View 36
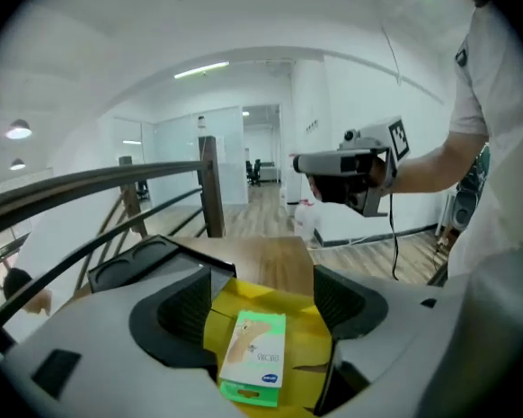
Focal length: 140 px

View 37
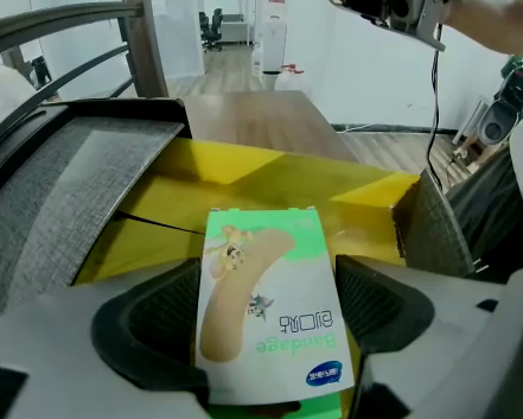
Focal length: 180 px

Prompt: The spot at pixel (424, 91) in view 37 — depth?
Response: 1.2 m.

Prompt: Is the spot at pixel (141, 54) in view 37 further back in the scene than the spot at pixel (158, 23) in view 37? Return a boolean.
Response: False

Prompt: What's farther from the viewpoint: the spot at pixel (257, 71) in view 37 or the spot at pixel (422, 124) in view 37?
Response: The spot at pixel (257, 71) in view 37.

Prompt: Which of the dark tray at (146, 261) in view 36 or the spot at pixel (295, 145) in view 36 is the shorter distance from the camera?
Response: The dark tray at (146, 261) in view 36.

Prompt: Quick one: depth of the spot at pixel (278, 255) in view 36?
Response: 0.4 m.

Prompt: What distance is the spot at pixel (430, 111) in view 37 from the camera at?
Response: 1.5 m.

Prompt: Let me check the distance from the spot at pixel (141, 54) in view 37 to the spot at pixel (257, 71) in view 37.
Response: 2.0 m.

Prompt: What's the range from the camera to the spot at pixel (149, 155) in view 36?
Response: 3.3 m.

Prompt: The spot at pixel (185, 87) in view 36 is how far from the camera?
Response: 2.7 m.

